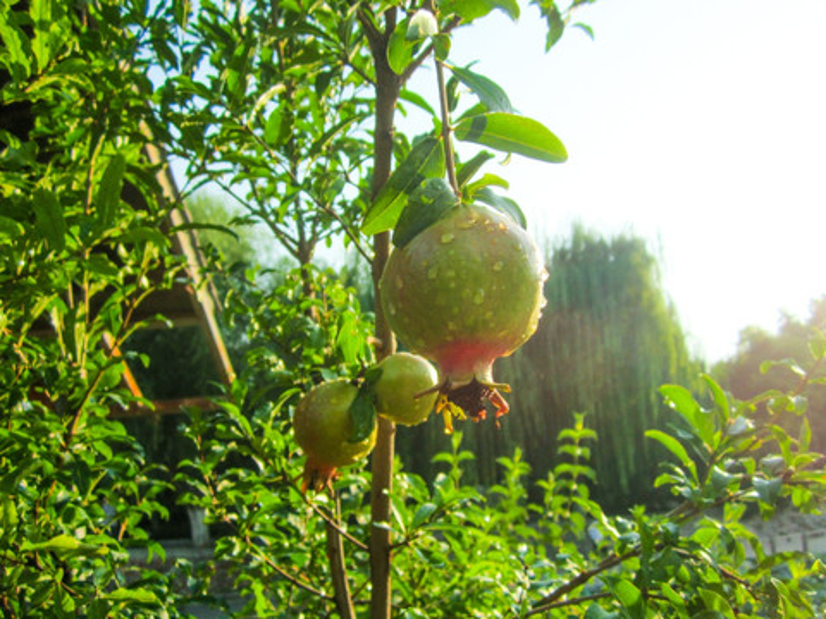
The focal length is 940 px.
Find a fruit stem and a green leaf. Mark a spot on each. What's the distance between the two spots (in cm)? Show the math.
Fruit stem: pixel (446, 129), depth ≈ 40.2 cm
Green leaf: pixel (511, 136), depth ≈ 40.9 cm
Difference across the image ≈ 2.9 cm
Depth difference = 40.9 − 40.2 = 0.7 cm
Total distance = √(difference across the image² + depth difference²) = √(2.9² + 0.7²) = 3.0 cm
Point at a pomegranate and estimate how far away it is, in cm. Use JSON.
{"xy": [465, 301], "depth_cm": 36.3}
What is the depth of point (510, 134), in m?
0.41
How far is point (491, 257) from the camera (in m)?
0.37
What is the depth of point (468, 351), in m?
0.38
